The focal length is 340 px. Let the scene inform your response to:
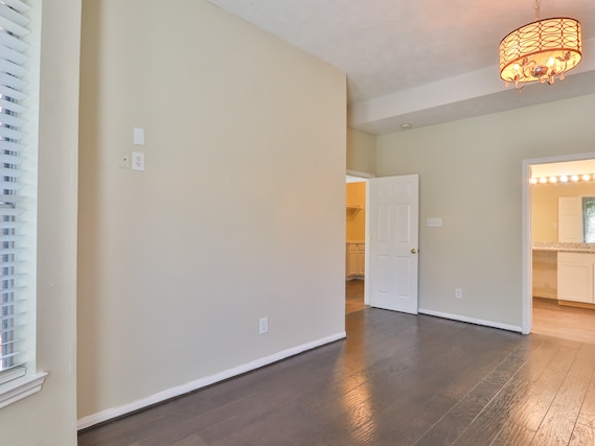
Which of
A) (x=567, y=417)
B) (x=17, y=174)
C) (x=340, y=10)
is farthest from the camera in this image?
(x=340, y=10)

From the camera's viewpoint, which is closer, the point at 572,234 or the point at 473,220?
the point at 473,220

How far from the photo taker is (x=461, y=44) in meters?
3.08

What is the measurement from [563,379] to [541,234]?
3.79 m

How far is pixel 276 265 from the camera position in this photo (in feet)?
9.93

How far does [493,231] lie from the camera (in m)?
4.19

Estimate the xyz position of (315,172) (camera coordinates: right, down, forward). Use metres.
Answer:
(0.18, -0.50, 3.39)

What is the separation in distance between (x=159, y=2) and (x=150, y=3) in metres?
0.07

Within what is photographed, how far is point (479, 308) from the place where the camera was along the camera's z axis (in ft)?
14.0

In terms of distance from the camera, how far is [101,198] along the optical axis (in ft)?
6.71

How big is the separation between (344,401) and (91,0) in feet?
9.87

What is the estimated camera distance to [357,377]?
2.74 meters

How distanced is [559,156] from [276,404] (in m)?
3.85

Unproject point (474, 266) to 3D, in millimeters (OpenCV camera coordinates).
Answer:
(2253, 559, 4331)

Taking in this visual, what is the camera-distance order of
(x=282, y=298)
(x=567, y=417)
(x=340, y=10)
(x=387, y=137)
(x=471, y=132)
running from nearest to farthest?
(x=567, y=417)
(x=340, y=10)
(x=282, y=298)
(x=471, y=132)
(x=387, y=137)

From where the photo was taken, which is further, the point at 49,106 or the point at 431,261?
the point at 431,261

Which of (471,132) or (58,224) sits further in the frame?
(471,132)

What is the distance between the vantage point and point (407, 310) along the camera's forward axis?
4.79 meters

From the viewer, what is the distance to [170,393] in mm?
2349

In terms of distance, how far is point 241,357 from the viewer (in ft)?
9.07

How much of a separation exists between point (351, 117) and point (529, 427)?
12.6 feet

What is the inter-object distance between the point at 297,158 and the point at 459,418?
2.37 m

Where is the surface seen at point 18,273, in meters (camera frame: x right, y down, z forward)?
(-1.27, 0.23, 1.55)
